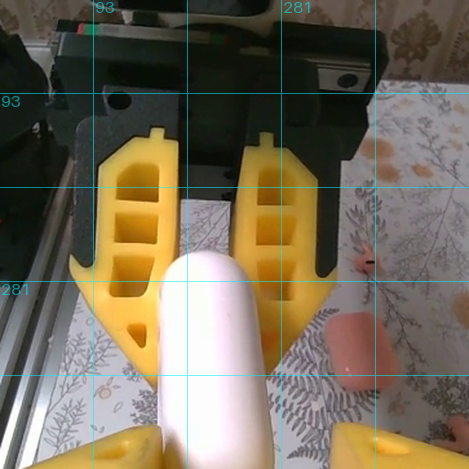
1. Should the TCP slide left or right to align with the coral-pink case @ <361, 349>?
Right.
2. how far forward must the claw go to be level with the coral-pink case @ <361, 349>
22.5 centimeters.
